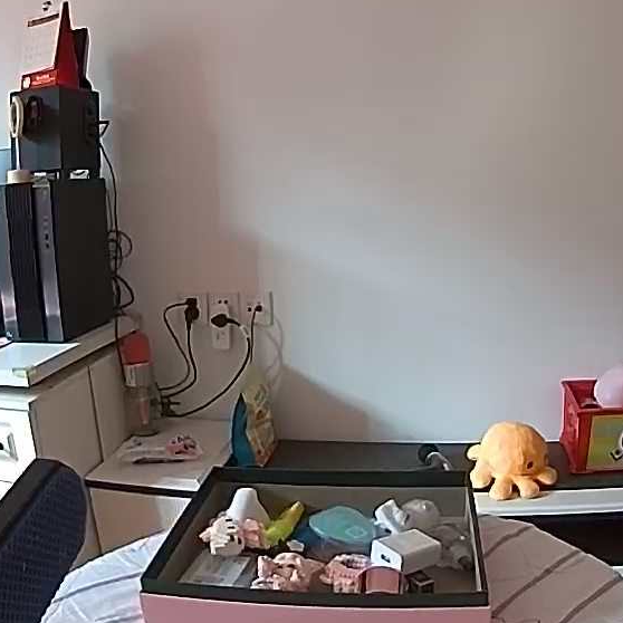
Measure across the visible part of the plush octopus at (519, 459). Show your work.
True size ≈ 15.6 cm
Opposite edges: (473, 463), (546, 457)
Size in the image = √((546 - 473)² + (463 - 457)²) = 73 px
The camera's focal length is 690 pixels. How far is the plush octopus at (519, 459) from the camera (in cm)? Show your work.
Depth = focal length × true size / size in the image = 690 × 15.6 / 73 = 147.5 cm
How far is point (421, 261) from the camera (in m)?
1.627
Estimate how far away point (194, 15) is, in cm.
162.0
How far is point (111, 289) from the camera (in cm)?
163.6
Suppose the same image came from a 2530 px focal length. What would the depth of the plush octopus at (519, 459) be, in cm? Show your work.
Depth = focal length × true size / size in the image = 2530 × 15.6 / 73 = 540.7 cm
